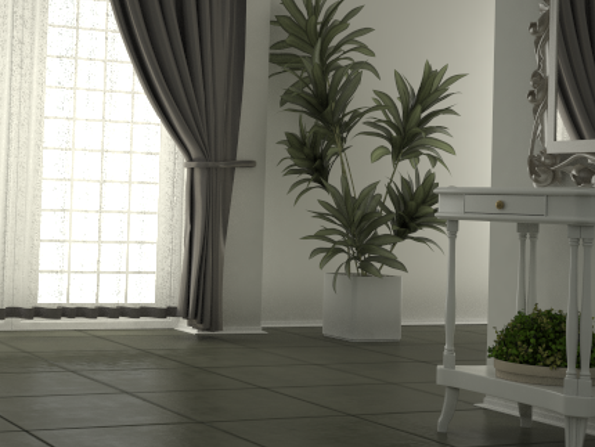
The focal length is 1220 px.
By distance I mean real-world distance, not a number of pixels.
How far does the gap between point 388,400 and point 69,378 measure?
1257 millimetres

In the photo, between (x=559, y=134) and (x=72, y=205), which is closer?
(x=559, y=134)

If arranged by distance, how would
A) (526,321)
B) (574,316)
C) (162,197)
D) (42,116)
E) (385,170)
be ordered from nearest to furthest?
1. (574,316)
2. (526,321)
3. (42,116)
4. (162,197)
5. (385,170)

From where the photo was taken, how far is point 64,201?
625 cm

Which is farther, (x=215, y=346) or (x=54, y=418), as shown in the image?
(x=215, y=346)

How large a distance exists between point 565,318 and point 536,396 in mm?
300

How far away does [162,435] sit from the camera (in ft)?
12.5

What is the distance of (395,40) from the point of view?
7798 millimetres

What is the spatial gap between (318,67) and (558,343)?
300 cm

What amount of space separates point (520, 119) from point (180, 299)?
2.49 meters

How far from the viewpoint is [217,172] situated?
6550 mm

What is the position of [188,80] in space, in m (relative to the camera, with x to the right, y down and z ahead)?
(-0.57, -0.75, 6.37)

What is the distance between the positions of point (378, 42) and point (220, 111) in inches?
62.7

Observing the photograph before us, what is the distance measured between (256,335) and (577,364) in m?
3.19

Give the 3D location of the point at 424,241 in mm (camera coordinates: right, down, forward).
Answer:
(677, 93, 6802)

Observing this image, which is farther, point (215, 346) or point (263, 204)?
point (263, 204)

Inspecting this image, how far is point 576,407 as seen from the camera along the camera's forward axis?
3.63 m

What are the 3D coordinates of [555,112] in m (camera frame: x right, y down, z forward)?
(0.88, -0.39, 4.36)

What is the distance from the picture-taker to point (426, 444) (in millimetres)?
3908

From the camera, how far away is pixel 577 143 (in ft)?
14.0

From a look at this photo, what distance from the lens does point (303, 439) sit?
3880 millimetres

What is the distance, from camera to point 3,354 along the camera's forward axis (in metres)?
5.50

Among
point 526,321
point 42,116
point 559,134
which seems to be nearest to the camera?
point 526,321
